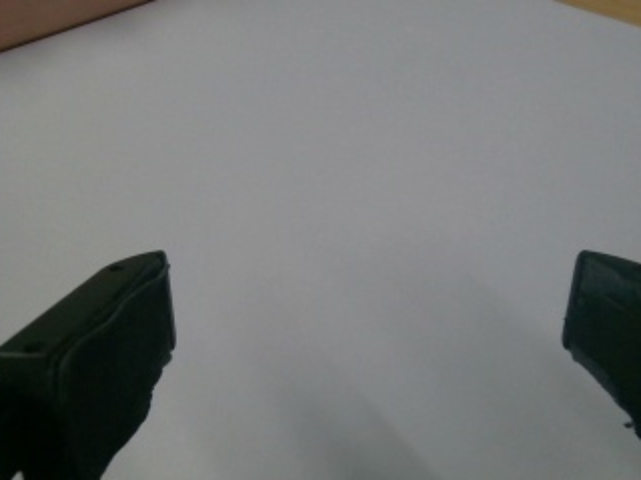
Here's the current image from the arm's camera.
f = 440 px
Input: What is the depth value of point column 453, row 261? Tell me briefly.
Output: Seen from the camera, point column 453, row 261 lies at a depth of 18.2 centimeters.
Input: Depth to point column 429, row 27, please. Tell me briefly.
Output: Measured from the camera, point column 429, row 27 is 31.7 centimeters away.
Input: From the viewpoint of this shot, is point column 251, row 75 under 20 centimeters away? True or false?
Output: False.
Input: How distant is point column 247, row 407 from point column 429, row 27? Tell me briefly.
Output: As the crow flies, point column 429, row 27 to point column 247, row 407 is 29.2 centimeters.
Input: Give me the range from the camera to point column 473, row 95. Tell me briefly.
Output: In camera coordinates, point column 473, row 95 has a depth of 25.3 centimeters.
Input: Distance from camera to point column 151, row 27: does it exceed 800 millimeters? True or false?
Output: False.
